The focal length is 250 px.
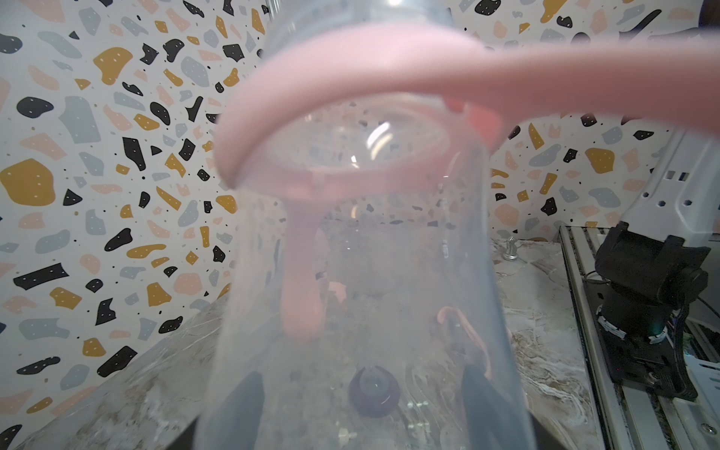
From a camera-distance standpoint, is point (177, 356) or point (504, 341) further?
point (177, 356)

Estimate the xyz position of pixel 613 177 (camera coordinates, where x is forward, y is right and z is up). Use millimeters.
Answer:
(567, 582, 122)

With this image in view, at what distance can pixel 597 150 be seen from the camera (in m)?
0.557

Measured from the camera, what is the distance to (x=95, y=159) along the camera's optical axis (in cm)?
44.4

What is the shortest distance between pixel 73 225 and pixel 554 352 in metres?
0.795

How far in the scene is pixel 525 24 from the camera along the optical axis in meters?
0.521

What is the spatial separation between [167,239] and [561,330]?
2.507 ft

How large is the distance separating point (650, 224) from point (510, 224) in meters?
0.394

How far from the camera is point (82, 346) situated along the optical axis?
0.448 m

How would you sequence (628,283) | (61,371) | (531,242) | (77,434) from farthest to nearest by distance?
(531,242) → (61,371) → (77,434) → (628,283)

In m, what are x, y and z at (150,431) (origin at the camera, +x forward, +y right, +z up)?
(0.364, -0.299, -0.267)

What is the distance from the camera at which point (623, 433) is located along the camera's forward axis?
27.8 centimetres

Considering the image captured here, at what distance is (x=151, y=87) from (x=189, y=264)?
35.5 cm

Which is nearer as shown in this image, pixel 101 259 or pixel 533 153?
pixel 101 259

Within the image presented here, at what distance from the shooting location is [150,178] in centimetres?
51.3

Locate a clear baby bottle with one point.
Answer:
(362, 254)

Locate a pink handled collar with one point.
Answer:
(351, 70)

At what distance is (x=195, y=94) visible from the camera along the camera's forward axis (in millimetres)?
570

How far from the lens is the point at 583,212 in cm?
61.5
